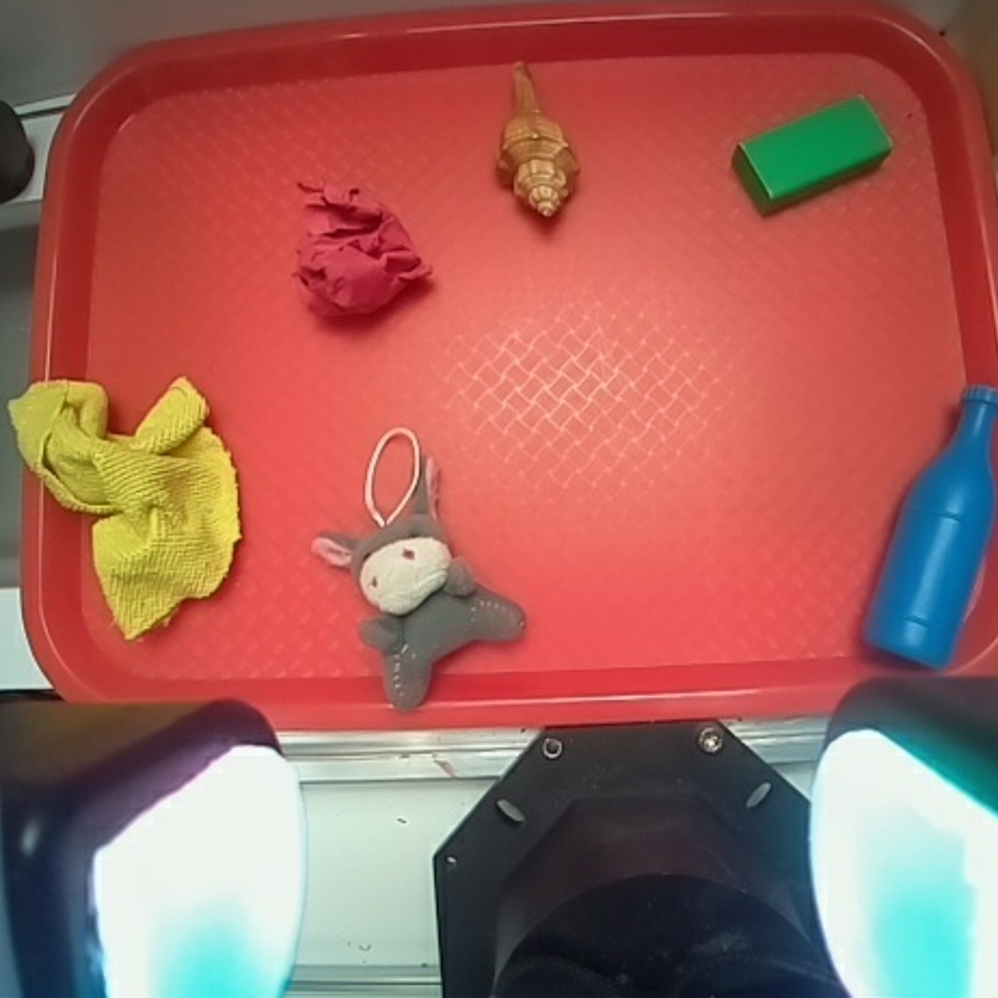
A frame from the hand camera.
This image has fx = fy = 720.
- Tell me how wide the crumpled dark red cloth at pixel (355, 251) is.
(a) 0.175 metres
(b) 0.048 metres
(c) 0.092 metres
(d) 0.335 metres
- (b)
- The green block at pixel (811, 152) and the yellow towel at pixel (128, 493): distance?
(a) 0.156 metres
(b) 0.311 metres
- (b)
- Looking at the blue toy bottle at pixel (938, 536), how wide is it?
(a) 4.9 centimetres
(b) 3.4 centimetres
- (b)
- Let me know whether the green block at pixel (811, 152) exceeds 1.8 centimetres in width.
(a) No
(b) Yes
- (b)
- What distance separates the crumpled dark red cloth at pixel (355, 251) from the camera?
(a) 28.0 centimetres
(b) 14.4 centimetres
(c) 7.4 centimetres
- (a)
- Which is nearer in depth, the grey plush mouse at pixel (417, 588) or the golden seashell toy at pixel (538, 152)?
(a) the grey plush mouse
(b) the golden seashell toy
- (a)
